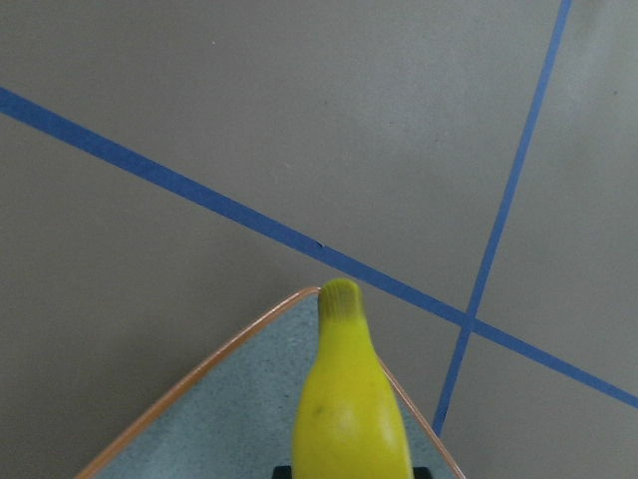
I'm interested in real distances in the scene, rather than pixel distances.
| dist point (100, 275) to point (350, 413) | 13.8 cm |
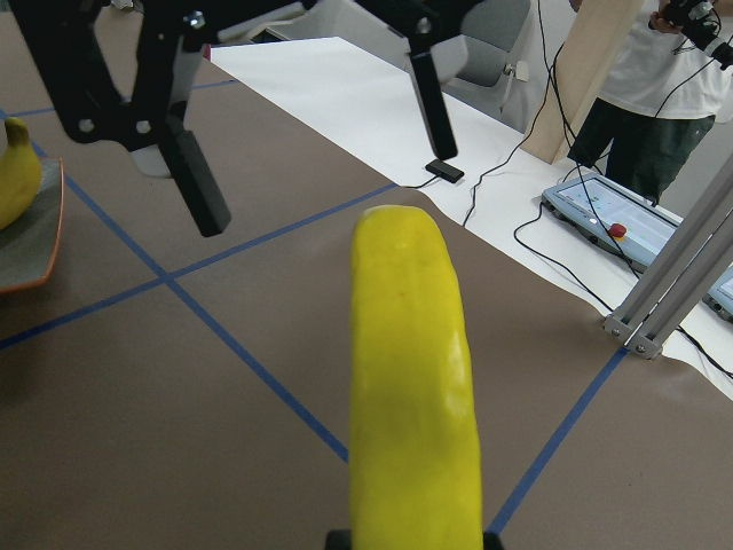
| dist point (608, 489) to point (560, 169) | 93.7 cm |
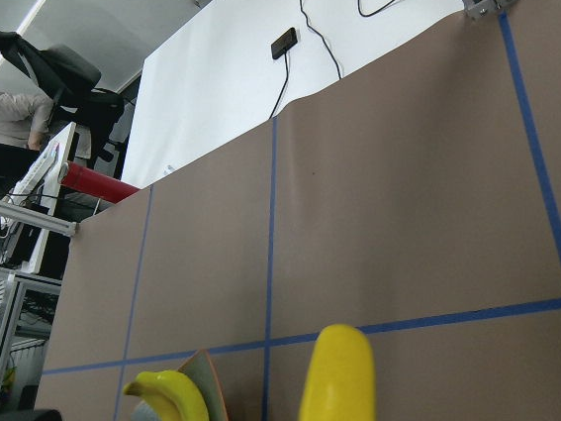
| dist point (165, 361) to point (543, 126) | 69.3 cm |
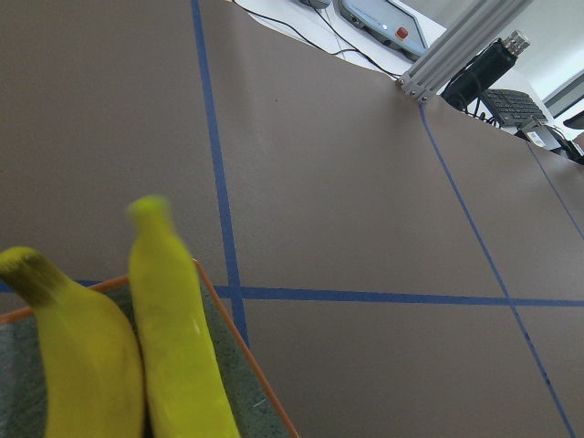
| dist point (522, 46) to point (341, 24) | 42.0 cm |
